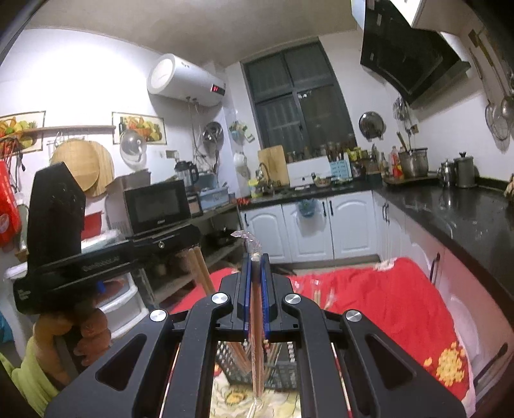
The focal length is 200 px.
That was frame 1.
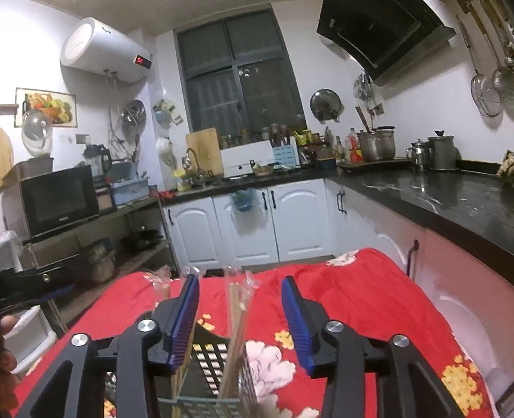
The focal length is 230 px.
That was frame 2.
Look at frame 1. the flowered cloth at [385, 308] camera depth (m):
0.35
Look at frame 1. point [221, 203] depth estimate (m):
1.79
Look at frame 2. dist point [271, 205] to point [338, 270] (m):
1.15
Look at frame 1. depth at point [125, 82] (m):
1.17
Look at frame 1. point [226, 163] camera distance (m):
2.18
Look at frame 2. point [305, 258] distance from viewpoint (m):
1.70
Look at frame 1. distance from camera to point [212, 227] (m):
2.08
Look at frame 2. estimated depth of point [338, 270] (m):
0.51
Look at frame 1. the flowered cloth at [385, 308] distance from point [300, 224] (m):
1.39
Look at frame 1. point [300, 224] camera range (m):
1.73
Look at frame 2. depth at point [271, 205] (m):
1.64
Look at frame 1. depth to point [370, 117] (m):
1.66
